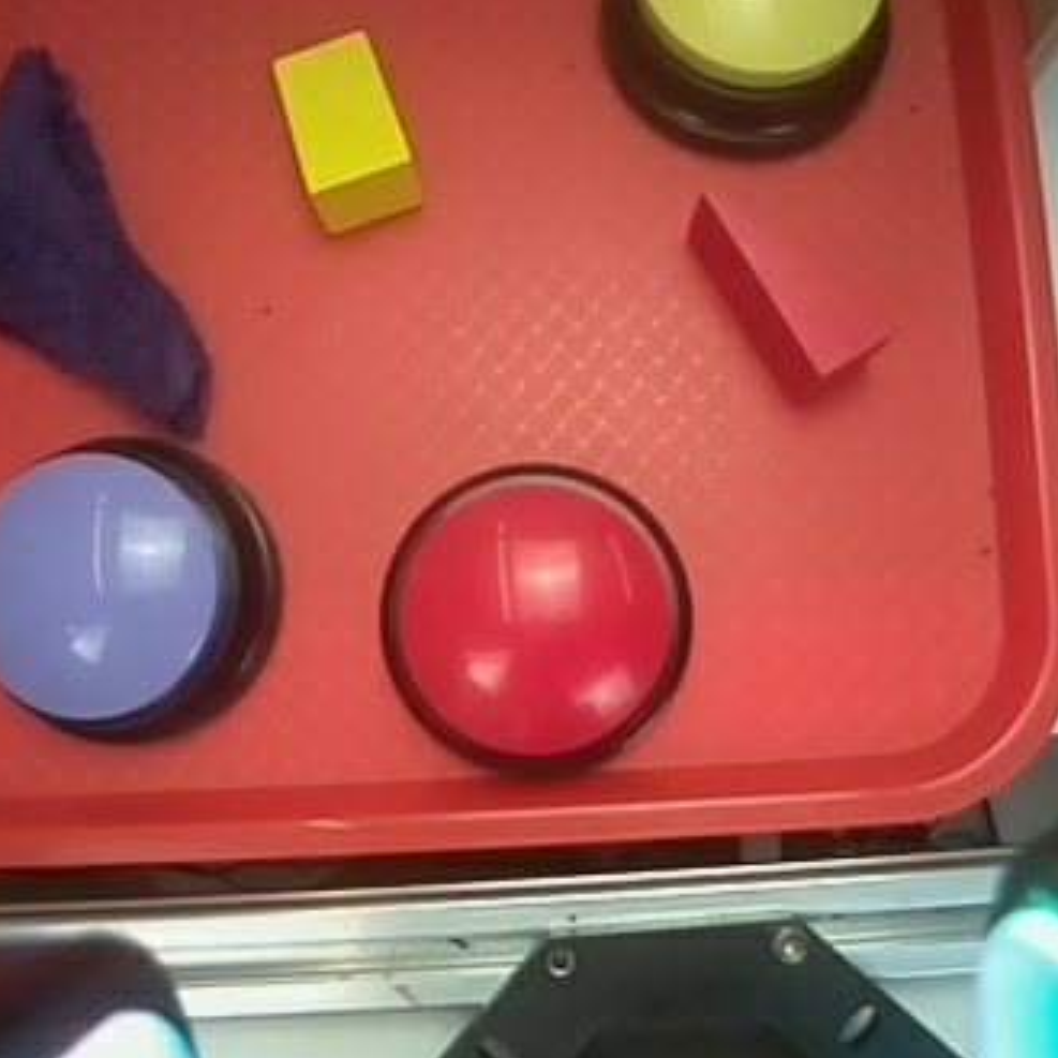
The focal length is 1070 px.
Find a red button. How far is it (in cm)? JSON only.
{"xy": [535, 609], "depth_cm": 27.9}
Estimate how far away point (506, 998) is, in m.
0.283
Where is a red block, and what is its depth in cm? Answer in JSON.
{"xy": [786, 294], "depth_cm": 29.5}
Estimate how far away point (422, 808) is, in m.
0.302
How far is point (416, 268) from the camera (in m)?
0.320
